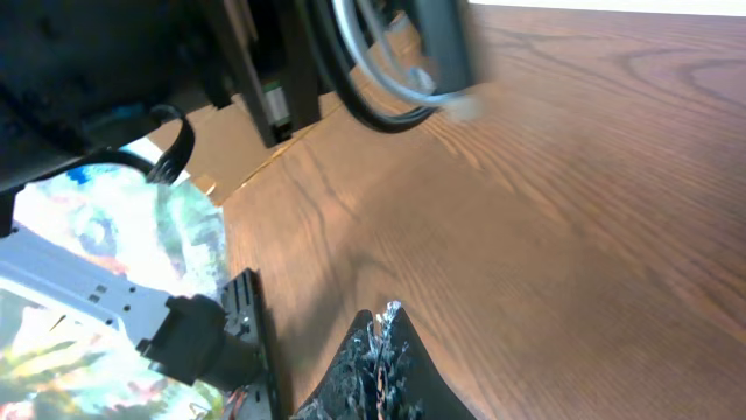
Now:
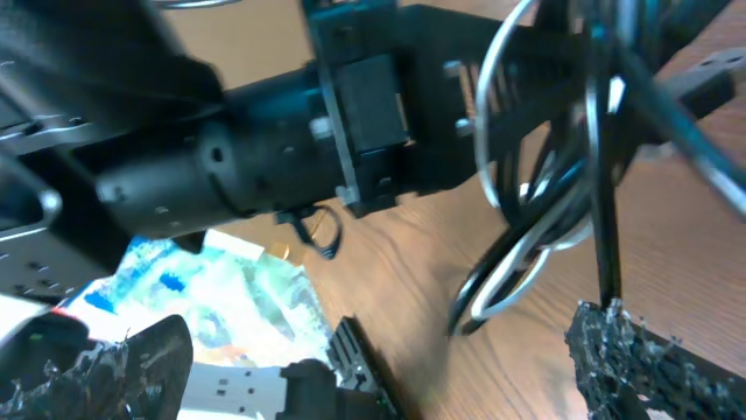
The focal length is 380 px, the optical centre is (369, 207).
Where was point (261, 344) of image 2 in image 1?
[146, 269]
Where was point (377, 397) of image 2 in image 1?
[255, 350]
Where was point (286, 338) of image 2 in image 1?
[175, 272]
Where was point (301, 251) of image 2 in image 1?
[227, 193]
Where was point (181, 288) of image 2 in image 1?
[82, 181]
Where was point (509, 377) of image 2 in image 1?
hidden
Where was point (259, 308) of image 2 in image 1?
[159, 232]
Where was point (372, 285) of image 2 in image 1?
[286, 248]
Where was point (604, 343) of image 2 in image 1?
on the gripper
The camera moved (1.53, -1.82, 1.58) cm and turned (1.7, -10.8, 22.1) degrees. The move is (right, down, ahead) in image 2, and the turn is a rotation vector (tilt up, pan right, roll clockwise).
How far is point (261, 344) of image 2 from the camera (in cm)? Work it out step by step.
Same point in image 1: (146, 269)
Lens distortion: small
With the camera's turn undone = (146, 269) rotated by (-1.7, 10.8, -22.1) degrees = (268, 336)
Parallax in y = 336 - 344 = -8 px, too small to triangulate
Depth by eye ≈ 104.9 cm
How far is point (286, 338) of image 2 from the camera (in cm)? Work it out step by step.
Same point in image 1: (175, 272)
Lens distortion: small
With the camera's turn undone = (175, 272) rotated by (-1.7, 10.8, -22.1) degrees = (293, 330)
Parallax in y = 330 - 338 = -8 px, too small to triangulate
Depth by eye ≈ 107.4 cm
